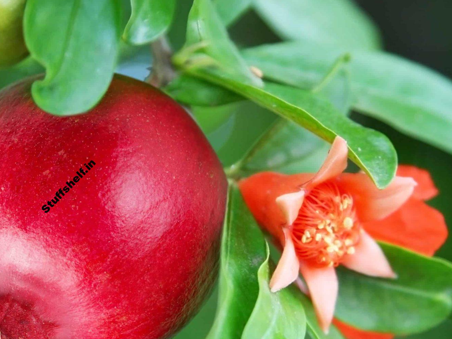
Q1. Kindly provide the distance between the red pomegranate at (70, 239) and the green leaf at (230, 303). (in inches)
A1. From the red pomegranate at (70, 239) to the green leaf at (230, 303) it is 1.7 inches.

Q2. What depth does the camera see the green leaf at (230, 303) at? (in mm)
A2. Looking through the camera, the green leaf at (230, 303) is about 280 millimeters away.

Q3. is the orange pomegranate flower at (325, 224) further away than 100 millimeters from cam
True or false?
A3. true

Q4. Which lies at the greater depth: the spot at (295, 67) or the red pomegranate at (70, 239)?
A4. Of the spot at (295, 67) and the red pomegranate at (70, 239), the more remote from the camera is the spot at (295, 67).

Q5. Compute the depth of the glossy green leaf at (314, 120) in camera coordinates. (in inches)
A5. The glossy green leaf at (314, 120) has a depth from the camera of 10.9 inches.

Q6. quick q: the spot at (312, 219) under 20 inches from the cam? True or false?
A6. true

